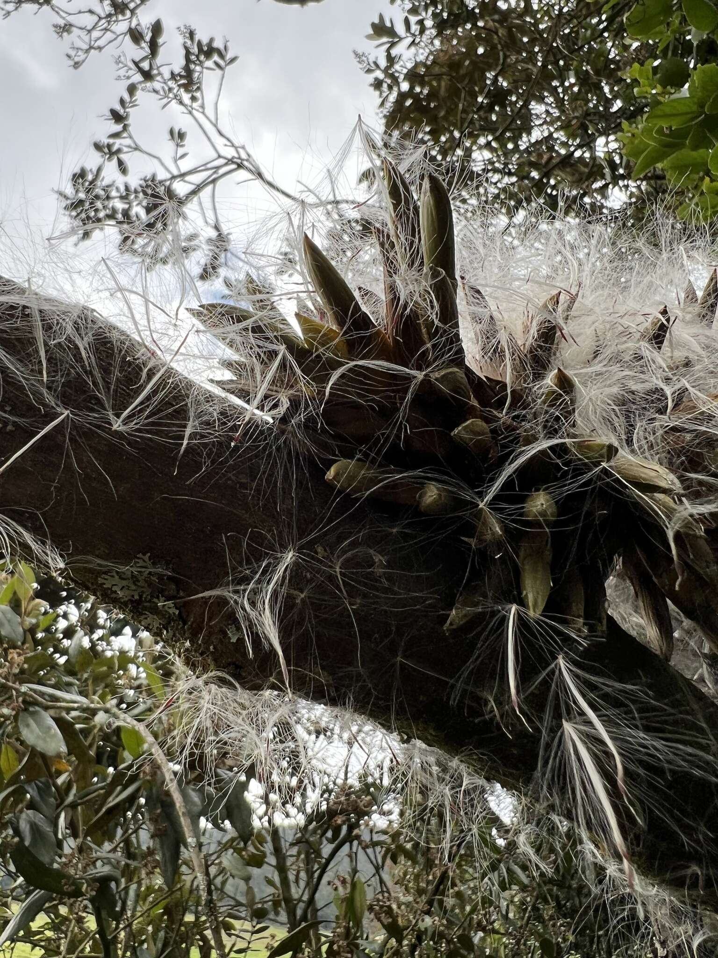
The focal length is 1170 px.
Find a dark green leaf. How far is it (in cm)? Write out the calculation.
Location: (43, 874)
Opposite edges: (10, 852), (81, 896)
Apparent size = √((81 − 10)² + (896 − 852)²) = 84 px
True size ≈ 5.0 cm
Depth = focal length × true size / apparent size = 1170 × 5.0 / 84 = 69.6 cm
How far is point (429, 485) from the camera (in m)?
0.599
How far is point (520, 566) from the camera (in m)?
0.604
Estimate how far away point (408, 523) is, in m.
0.618
